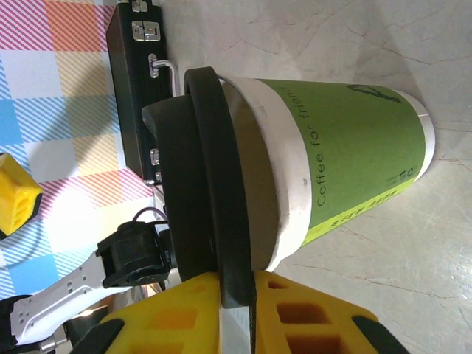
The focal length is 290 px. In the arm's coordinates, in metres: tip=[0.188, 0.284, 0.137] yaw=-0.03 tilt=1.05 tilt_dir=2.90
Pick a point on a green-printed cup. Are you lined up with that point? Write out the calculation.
Green-printed cup: pixel (328, 150)
Going straight down, the gripper lands at: (442, 208)
Offset right in the image ≈ 0.004 m
Offset up in the image ≈ 0.041 m
Image right, in the arm's axes = (cos(yaw), sin(yaw)) = (cos(-0.03), sin(-0.03)) = (1.000, -0.030)
Image up, in the arm's axes = (-sin(yaw), cos(yaw)) = (0.030, 1.000)
Move = offset right × image right + offset up × image up = 0.004 × (1.000, -0.030) + 0.041 × (0.030, 1.000) = (0.005, 0.041) m
Target = tip + move = (0.188, 0.284) + (0.005, 0.041) = (0.193, 0.325) m
Distance to move = √(0.005² + 0.041²) = 0.041 m
Lined up (within 0.02 m)? 0.041 ≥ 0.02, so no
